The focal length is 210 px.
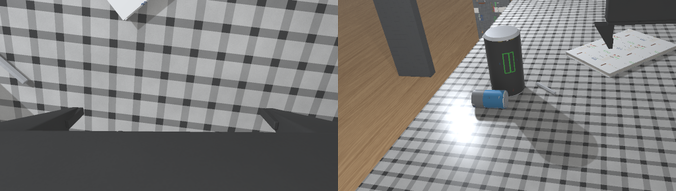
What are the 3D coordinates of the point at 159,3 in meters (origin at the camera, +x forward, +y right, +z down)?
(0.181, -0.008, -0.081)

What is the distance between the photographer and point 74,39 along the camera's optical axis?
19.7 cm

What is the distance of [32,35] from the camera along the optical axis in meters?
0.197

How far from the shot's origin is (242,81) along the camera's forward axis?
0.203m

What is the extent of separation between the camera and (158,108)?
8.58 inches

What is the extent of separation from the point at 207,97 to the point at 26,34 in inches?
7.26

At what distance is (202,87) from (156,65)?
5.0cm

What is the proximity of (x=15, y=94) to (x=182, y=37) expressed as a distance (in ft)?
0.604

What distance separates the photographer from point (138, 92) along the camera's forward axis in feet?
0.697

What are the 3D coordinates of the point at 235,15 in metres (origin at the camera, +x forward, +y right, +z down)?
(0.181, 0.059, -0.071)

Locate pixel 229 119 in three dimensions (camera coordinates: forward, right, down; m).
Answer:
(0.218, 0.063, 0.025)

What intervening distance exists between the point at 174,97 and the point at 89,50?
0.309ft

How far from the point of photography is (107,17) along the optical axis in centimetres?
18.8

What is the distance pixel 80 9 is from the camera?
18.6 cm

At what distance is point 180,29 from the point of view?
0.188m

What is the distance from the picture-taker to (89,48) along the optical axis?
0.653 ft
